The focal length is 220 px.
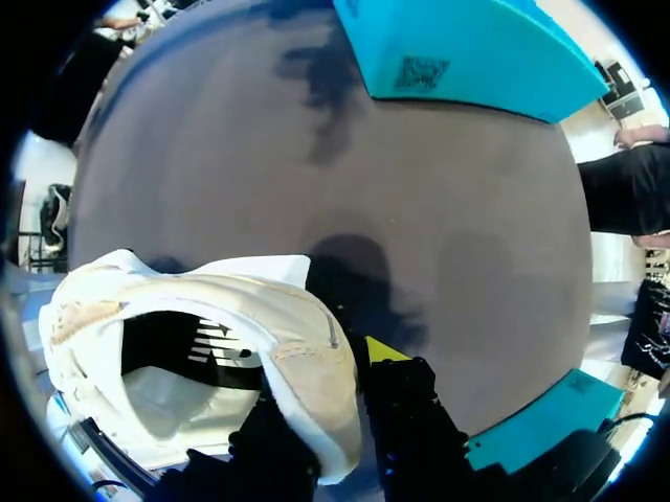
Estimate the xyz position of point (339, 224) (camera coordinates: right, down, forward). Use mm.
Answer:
(-8, -26, 172)

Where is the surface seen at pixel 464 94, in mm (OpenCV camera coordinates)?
(117, -166, 156)

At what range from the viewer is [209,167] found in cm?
16.6

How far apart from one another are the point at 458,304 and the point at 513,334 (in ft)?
0.30

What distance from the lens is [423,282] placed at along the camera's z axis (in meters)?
0.17

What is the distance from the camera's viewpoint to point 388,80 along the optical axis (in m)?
0.14

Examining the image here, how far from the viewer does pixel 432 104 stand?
0.17 meters

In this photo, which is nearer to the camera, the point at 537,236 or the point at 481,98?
the point at 481,98

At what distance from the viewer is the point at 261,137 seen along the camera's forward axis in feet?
0.55

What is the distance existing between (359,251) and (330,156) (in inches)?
3.28

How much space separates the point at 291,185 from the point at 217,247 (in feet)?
0.28

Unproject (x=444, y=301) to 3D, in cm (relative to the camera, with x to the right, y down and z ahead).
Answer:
(8.2, 3.9, 17.7)

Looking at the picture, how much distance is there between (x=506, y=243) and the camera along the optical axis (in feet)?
0.58

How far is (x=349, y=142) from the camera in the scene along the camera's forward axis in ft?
0.56

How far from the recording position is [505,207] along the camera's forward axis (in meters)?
0.18

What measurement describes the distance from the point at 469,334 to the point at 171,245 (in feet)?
0.99

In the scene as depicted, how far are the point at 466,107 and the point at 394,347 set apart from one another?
0.26 meters

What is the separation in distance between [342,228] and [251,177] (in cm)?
9.2

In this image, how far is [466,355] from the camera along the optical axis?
17.9 centimetres
